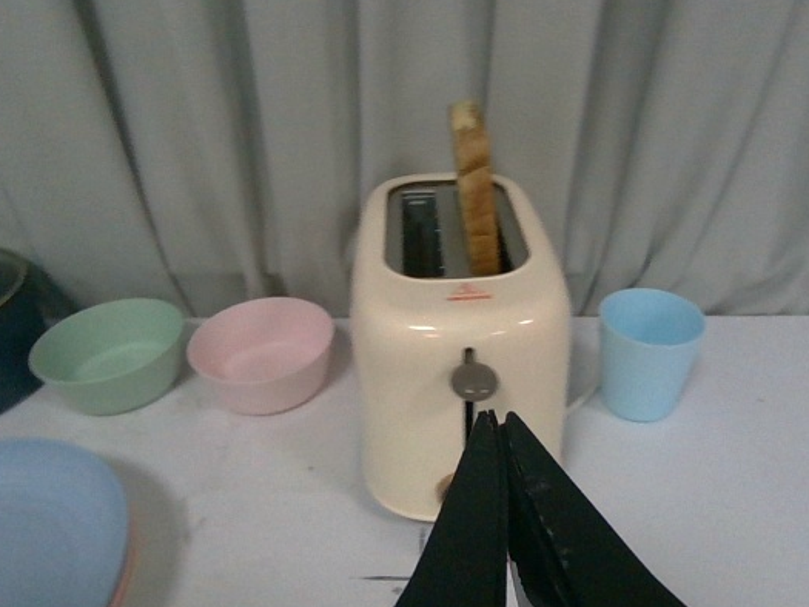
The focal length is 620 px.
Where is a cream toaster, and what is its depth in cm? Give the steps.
Location: (455, 344)
Opposite edges: (353, 346), (569, 346)
Size in the image = 569 − 353 = 216 px
Real size ≈ 12.0 cm
Depth = focal length × real size / size in the image = 620 × 12.0 / 216 = 34.4 cm
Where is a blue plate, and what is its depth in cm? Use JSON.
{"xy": [30, 510], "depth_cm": 40.3}
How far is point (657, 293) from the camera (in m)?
0.490
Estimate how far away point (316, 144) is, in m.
0.480
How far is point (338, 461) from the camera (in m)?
0.449
